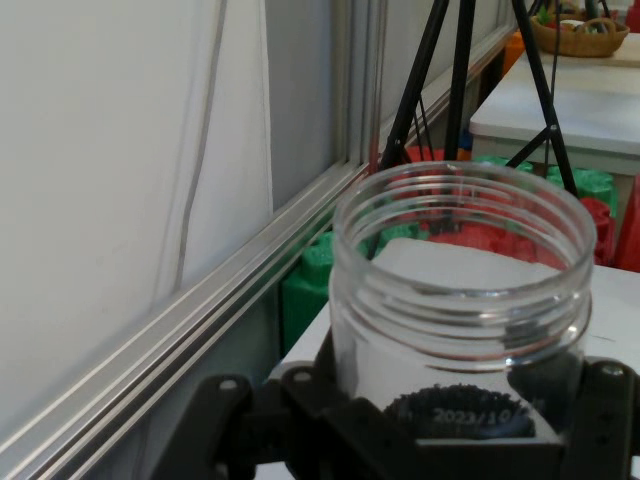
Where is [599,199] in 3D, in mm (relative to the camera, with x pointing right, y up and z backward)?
(524, 77, -1147)

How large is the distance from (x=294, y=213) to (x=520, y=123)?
2.125 feet

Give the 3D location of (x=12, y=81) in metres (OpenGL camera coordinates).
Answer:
(-0.265, 0.137, -0.526)

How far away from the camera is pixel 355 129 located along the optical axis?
46.59 inches

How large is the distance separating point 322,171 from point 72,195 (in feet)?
2.006

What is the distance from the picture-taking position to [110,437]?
606 mm

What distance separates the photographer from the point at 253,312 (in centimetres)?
100.9

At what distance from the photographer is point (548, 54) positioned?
197.6cm

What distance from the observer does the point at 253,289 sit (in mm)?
828

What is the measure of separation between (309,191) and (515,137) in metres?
0.551

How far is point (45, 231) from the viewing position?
59.0cm

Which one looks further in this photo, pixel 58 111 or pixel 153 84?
pixel 153 84

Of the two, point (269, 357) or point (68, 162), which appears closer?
point (68, 162)

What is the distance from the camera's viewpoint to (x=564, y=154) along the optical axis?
0.918m

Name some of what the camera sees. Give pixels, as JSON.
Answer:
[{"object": "jar", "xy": [460, 310]}]

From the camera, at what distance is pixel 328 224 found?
1053 mm

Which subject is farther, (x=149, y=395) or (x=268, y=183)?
(x=268, y=183)

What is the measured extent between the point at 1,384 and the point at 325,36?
0.760m
